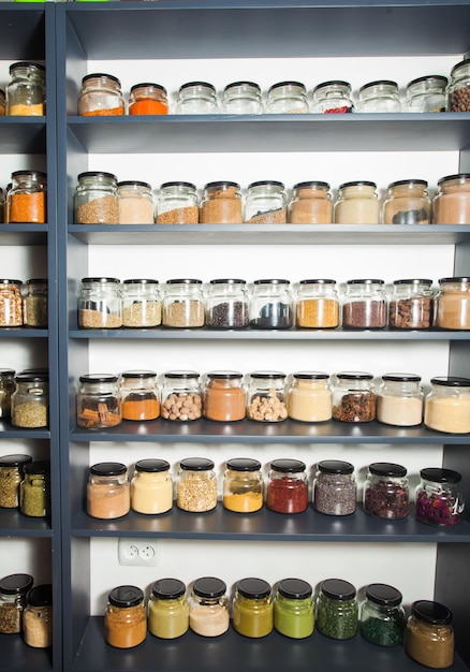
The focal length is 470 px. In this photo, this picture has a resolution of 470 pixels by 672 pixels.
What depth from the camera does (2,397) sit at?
1531mm

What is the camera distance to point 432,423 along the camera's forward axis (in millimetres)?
1448

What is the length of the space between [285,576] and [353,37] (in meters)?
1.86

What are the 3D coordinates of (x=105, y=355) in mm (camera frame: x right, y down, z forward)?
(-461, 71, 1669)

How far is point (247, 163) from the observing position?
164 centimetres

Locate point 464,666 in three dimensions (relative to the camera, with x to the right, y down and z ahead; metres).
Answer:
(0.71, 1.02, 1.45)

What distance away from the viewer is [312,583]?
171 centimetres

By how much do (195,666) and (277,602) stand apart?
316mm

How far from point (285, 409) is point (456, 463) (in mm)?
613

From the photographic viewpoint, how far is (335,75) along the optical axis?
1.64 metres

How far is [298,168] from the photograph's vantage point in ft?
5.38

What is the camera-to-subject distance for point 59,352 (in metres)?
1.38

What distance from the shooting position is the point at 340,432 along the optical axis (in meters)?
1.42

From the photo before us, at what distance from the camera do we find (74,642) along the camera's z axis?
148cm

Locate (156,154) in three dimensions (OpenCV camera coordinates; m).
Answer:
(-0.28, -0.64, 1.64)

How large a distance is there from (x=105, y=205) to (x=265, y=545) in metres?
1.29

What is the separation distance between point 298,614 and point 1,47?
6.87ft

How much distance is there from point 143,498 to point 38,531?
0.32 meters
